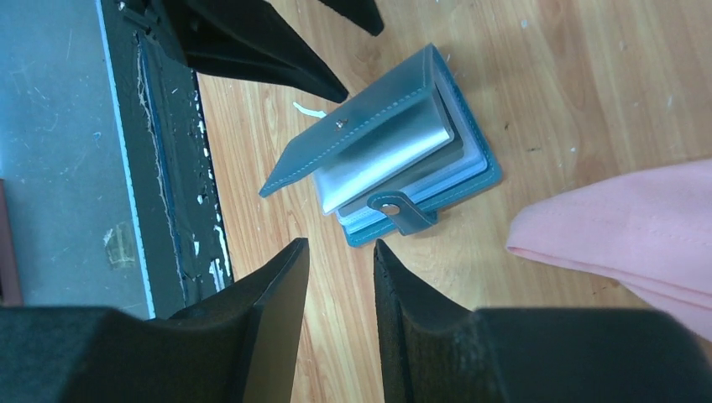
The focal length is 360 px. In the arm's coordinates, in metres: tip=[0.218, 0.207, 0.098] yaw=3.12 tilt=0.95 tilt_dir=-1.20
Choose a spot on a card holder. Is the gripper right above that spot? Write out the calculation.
Card holder: pixel (396, 154)
Spot straight below the gripper: (395, 232)
Gap right in the picture ~ 0.010 m
Gap up in the picture ~ 0.041 m
Picture right, in the arm's axes = (cos(yaw), sin(yaw)) = (cos(3.12), sin(3.12)) = (-1.000, 0.022)
Picture up, in the arm's axes = (-sin(yaw), cos(yaw)) = (-0.022, -1.000)
Move = gap right * picture right + gap up * picture up = 0.010 * (-1.000, 0.022) + 0.041 * (-0.022, -1.000) = (-0.011, -0.041) m
Target = tip + move = (0.218, 0.207) + (-0.011, -0.041) = (0.207, 0.166) m
Distance to move = sqrt((-0.011)**2 + (-0.041)**2) = 0.042 m
Lined up (within 0.02 m)? 0.042 >= 0.02, so no
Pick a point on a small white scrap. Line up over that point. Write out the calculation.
Small white scrap: pixel (310, 113)
Spot straight below the gripper: (395, 232)
Gap right in the picture ~ -0.072 m
Gap up in the picture ~ 0.078 m
Picture right, in the arm's axes = (cos(yaw), sin(yaw)) = (cos(3.12), sin(3.12)) = (-1.000, 0.022)
Picture up, in the arm's axes = (-sin(yaw), cos(yaw)) = (-0.022, -1.000)
Move = gap right * picture right + gap up * picture up = -0.072 * (-1.000, 0.022) + 0.078 * (-0.022, -1.000) = (0.070, -0.080) m
Target = tip + move = (0.218, 0.207) + (0.070, -0.080) = (0.288, 0.127) m
Distance to move = sqrt(0.070**2 + (-0.080)**2) = 0.106 m
Lined up already (within 0.02 m)? 0.106 >= 0.02, so no
